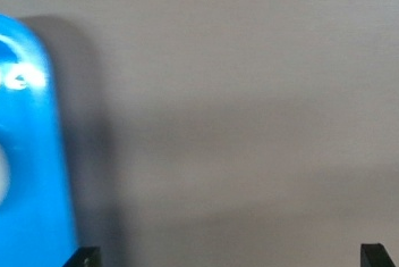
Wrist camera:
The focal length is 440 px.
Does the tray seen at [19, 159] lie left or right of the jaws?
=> left
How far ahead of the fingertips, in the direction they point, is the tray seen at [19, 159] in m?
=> 0.111 meters
